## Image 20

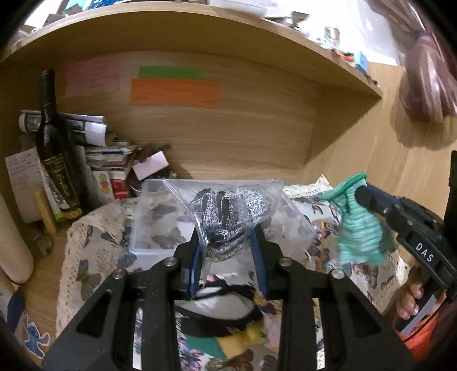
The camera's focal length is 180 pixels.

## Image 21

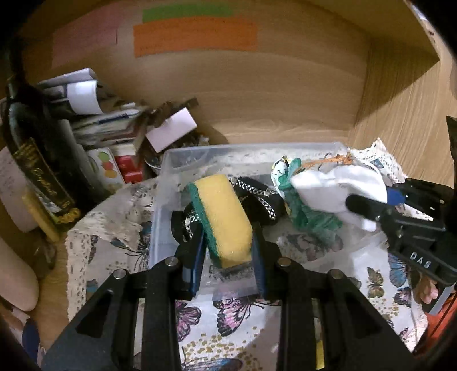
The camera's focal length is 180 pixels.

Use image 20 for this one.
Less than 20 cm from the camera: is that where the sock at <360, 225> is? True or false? True
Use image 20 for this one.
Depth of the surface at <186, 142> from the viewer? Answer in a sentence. The distance between the lens and the surface at <186, 142> is 40.3 cm.
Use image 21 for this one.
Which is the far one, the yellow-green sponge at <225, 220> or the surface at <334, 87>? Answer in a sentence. Between the yellow-green sponge at <225, 220> and the surface at <334, 87>, the one lying at greater depth is the surface at <334, 87>.
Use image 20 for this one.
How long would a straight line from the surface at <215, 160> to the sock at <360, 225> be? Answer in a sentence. The actual distance between the surface at <215, 160> and the sock at <360, 225> is close to 37.3 cm.
